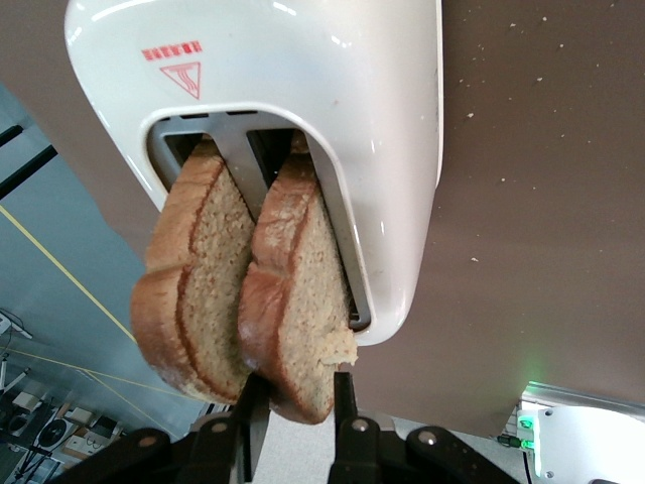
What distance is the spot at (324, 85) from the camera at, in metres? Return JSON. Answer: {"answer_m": 0.123}
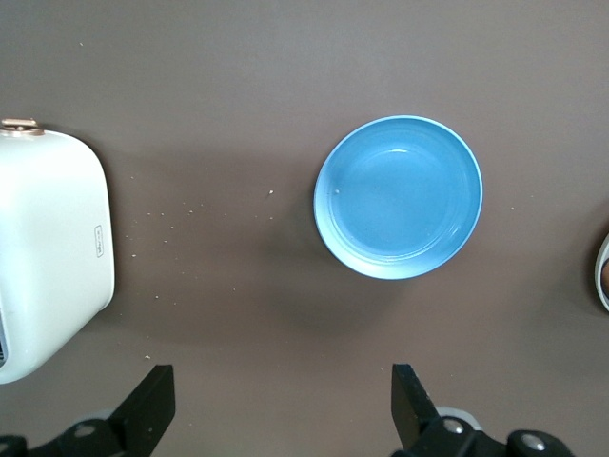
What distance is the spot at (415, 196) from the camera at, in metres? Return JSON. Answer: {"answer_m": 0.450}
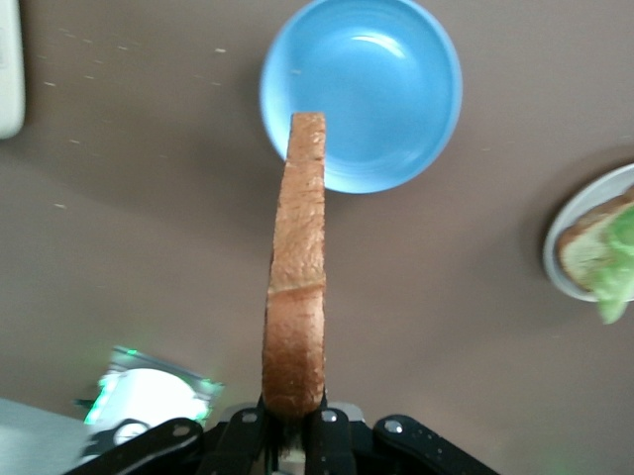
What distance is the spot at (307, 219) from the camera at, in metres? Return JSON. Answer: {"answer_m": 0.138}
